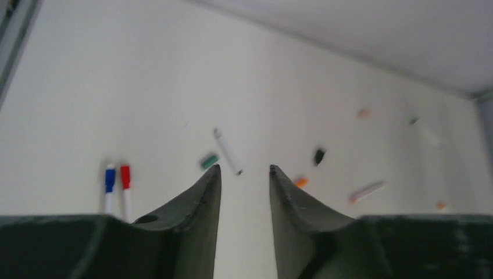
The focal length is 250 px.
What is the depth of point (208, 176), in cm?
12.4
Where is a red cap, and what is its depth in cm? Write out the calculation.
Position in the image: (125, 168)
Edges: (124, 165), (126, 189)
Size in pixels = √((126 − 124)² + (189 − 165)²) = 24 px
Real size ≈ 3.3 cm
Depth = focal length × real size ÷ size in pixels = 250 × 3.3 ÷ 24 = 34.4 cm
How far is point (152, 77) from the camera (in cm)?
41.7
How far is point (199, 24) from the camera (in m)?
0.481
